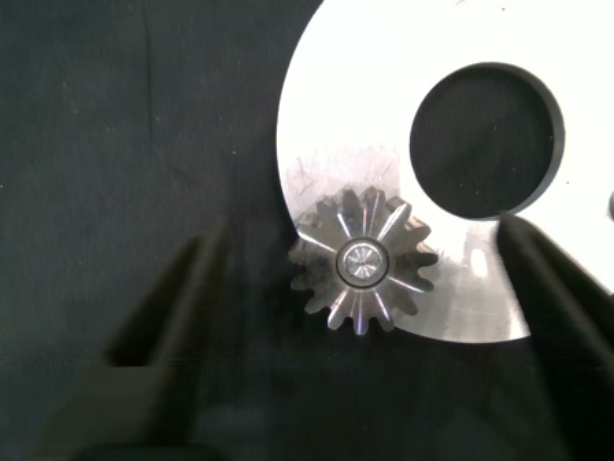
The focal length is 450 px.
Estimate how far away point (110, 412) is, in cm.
6.9
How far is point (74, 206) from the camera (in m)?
0.157
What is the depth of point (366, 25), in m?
0.135
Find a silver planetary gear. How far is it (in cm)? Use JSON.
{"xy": [362, 253], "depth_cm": 11.6}
